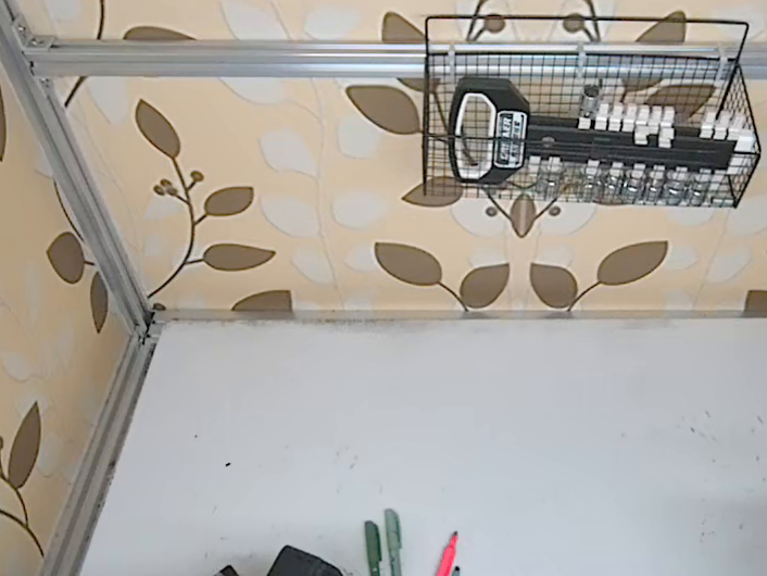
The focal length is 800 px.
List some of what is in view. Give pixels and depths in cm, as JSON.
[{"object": "black socket holder tool", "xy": [494, 137], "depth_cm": 85.2}]
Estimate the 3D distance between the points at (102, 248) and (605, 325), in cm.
74.5
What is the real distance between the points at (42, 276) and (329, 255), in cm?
37.9
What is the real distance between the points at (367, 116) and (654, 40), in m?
0.359
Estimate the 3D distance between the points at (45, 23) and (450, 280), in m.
0.603
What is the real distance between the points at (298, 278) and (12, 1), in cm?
48.1
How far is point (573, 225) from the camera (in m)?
1.142
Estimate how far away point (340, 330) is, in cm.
121.7
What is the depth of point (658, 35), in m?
0.922
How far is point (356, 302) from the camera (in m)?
1.244
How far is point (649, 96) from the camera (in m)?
0.964
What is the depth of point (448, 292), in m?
1.241
